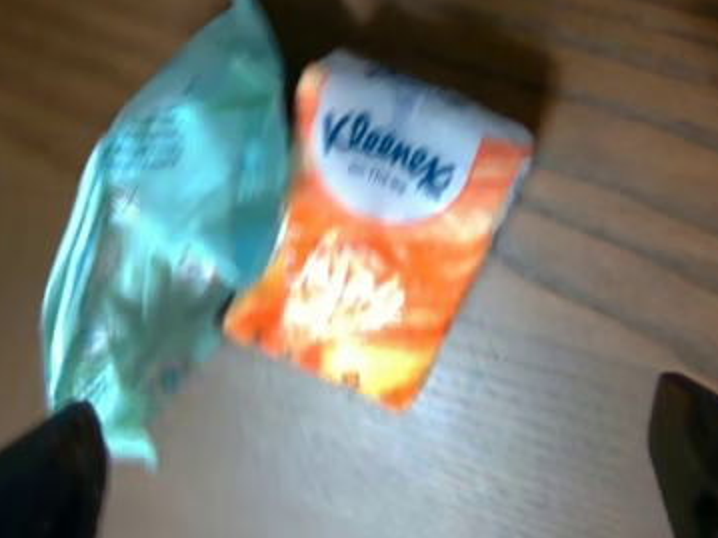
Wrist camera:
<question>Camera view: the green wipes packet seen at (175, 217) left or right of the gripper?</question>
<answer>Left, judging by the image.</answer>
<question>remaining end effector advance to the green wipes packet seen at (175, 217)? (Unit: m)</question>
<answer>That'd be 0.049m.</answer>
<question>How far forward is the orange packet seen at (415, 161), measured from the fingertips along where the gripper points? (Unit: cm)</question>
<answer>5.6cm from the fingertips.</answer>
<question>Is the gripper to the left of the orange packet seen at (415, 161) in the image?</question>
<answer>Yes.</answer>
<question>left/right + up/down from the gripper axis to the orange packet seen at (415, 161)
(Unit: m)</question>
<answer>Shift 0.012m to the right and 0.023m up.</answer>
